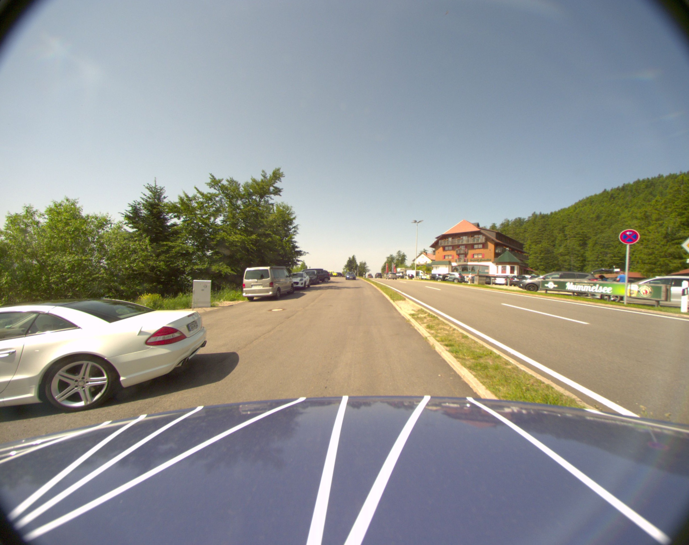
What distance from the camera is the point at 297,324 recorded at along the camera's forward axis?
26.2ft

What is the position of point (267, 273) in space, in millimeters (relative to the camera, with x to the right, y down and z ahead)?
(-4444, -109, 13621)

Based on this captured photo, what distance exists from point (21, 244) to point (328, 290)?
625 inches

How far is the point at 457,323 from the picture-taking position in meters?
7.40

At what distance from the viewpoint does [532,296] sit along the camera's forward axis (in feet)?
46.6

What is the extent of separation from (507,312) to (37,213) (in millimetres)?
22036

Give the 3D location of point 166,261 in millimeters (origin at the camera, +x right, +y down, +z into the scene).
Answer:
(-11165, -879, 15096)

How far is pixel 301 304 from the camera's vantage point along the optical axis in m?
12.8

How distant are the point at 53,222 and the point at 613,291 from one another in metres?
25.9

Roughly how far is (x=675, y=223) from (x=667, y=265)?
24.5ft

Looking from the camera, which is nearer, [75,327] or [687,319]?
[75,327]

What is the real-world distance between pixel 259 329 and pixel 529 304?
460 inches

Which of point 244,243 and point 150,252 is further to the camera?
point 244,243

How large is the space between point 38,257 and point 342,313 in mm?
15249

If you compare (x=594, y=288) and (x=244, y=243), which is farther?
(x=244, y=243)

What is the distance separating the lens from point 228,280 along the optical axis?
17.5 m

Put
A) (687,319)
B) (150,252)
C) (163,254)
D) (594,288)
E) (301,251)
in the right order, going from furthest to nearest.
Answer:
(301,251), (163,254), (150,252), (594,288), (687,319)

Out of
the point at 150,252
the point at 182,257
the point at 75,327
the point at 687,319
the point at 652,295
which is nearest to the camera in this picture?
the point at 75,327

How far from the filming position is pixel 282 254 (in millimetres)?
25202

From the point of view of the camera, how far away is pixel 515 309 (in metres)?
9.63

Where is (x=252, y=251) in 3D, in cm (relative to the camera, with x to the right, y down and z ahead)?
(-713, -182, 1859)

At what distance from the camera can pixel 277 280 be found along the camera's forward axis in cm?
1439

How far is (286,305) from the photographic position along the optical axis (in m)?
12.4
